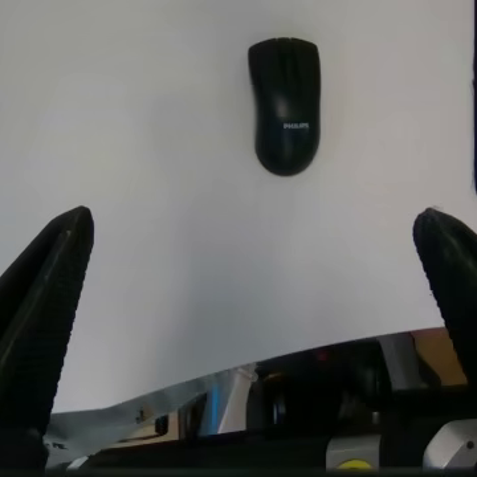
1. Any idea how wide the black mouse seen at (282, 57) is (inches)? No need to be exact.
It's about 2 inches across.
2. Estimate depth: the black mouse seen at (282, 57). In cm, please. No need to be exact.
About 34 centimeters from the camera.
